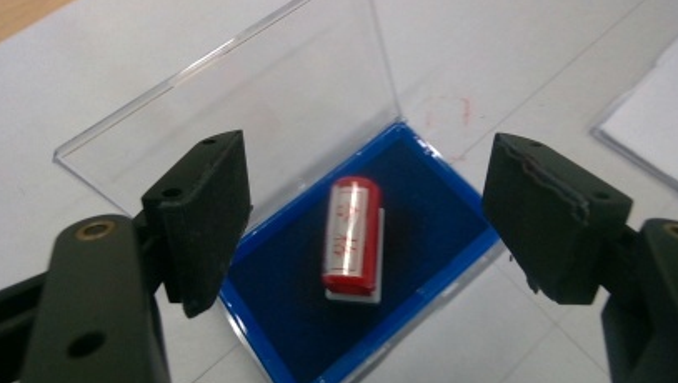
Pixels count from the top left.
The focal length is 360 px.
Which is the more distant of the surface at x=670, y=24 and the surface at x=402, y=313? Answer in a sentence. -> Between the surface at x=670, y=24 and the surface at x=402, y=313, the one lying at greater depth is the surface at x=670, y=24.
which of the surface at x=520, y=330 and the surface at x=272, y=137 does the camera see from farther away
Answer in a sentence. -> Between the surface at x=520, y=330 and the surface at x=272, y=137, the object deeper in the scene is the surface at x=272, y=137.
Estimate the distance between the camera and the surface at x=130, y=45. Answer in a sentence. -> By my estimate, the surface at x=130, y=45 is 10.4 inches from the camera.
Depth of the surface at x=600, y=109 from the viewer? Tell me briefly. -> The surface at x=600, y=109 sits 8.3 inches from the camera.
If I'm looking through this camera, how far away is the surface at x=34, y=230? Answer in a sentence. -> By my estimate, the surface at x=34, y=230 is 8.4 inches from the camera.
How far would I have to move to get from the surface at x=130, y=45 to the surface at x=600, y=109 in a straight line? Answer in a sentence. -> The distance from the surface at x=130, y=45 to the surface at x=600, y=109 is 12.5 inches.
